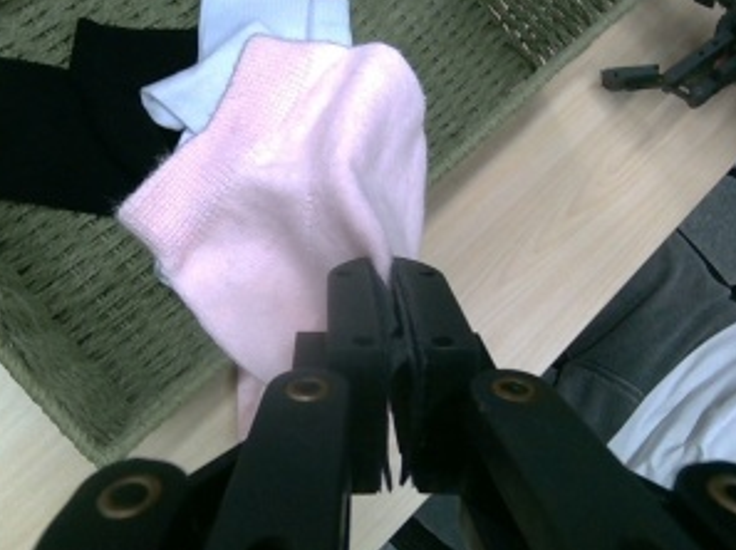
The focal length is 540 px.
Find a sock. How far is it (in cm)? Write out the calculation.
Location: (33, 157)
Edges: (30, 201), (50, 68)
Apparent size = √((50 - 30)² + (201 - 68)²) = 134 px
True size ≈ 7.8 cm
Depth = focal length · true size / apparent size = 540 · 7.8 / 134 = 31.4 cm
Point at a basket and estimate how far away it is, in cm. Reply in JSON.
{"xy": [38, 271], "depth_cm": 31.4}
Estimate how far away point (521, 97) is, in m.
0.27
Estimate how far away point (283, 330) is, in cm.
13.9
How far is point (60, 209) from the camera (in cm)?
32.0
